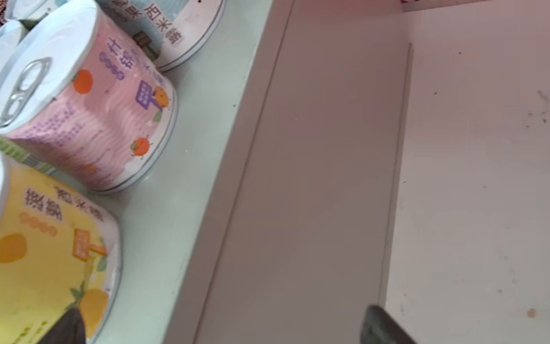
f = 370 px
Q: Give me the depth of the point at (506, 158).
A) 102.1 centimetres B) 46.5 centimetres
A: B) 46.5 centimetres
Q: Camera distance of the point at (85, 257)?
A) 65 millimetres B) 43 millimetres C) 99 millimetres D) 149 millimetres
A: D) 149 millimetres
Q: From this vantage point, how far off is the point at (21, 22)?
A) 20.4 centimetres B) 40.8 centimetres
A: A) 20.4 centimetres
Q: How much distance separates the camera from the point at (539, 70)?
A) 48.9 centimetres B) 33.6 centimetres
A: A) 48.9 centimetres
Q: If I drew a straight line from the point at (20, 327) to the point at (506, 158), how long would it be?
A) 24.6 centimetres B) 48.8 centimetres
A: B) 48.8 centimetres
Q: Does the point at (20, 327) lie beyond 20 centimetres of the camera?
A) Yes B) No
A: B) No
